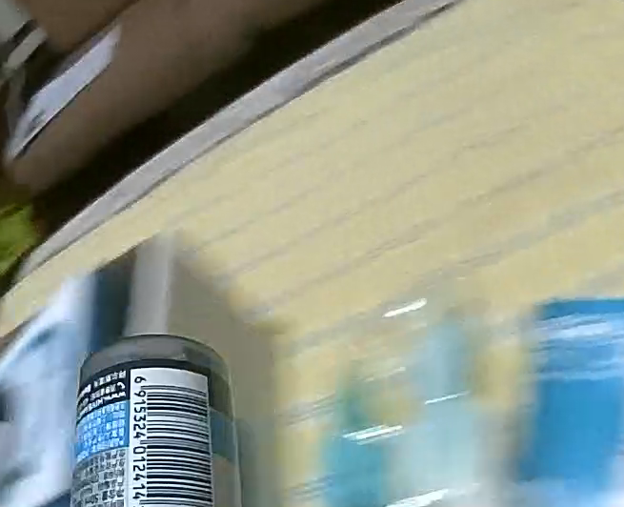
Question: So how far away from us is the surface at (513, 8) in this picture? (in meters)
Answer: 0.455 m or so.

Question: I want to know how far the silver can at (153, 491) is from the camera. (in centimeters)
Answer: Roughly 10.3 cm.

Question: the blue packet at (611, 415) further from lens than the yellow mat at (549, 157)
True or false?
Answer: false

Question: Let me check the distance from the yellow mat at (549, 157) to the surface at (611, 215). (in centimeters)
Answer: 6.3 cm or so.

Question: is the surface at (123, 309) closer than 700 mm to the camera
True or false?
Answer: true

